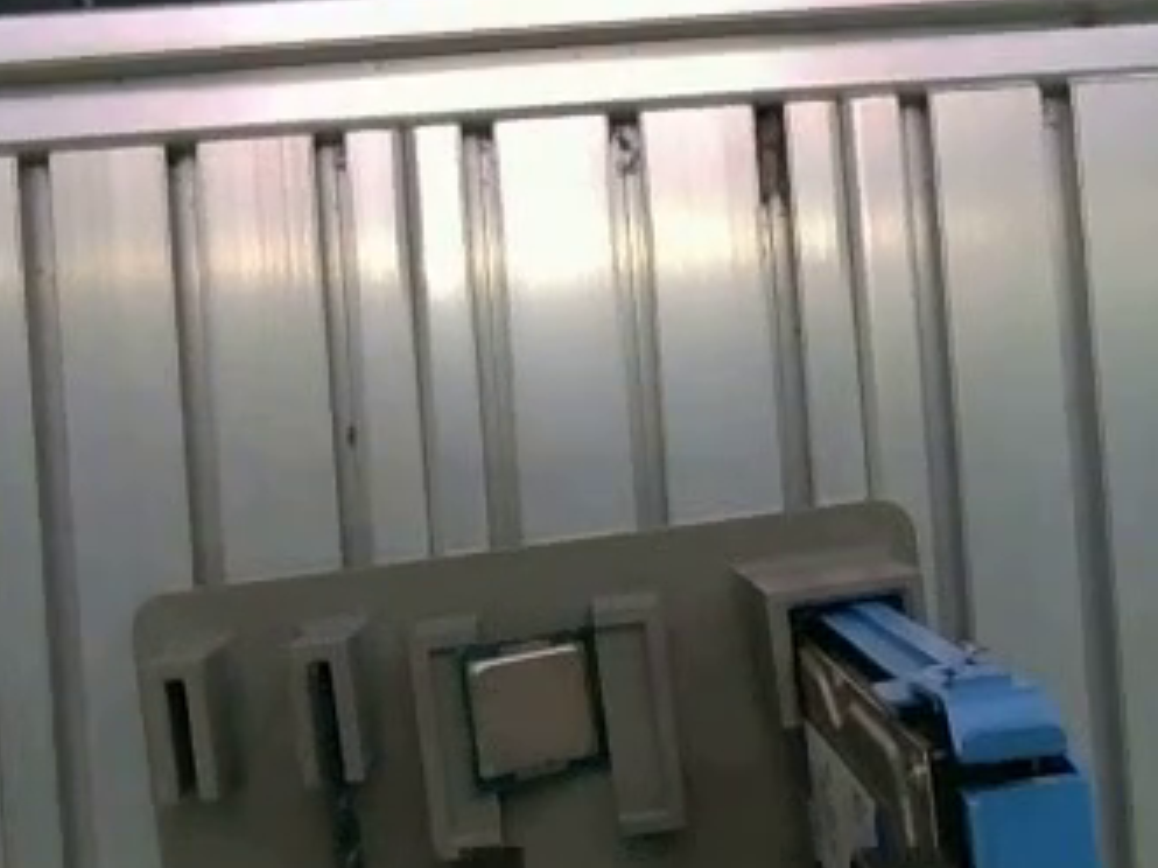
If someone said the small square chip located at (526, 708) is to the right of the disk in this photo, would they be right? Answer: no
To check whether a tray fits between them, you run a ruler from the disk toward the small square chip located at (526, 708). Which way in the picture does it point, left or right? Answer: left
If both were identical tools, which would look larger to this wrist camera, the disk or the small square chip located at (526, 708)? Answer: the disk
